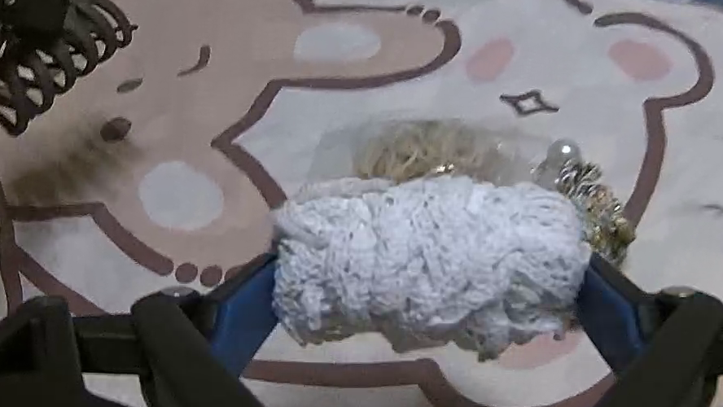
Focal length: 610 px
length the white knitted scrunchie near <481, 266> please
0.063 m
Set the gripper width for the white knitted scrunchie near <481, 266>: how wide is it?
0.037 m
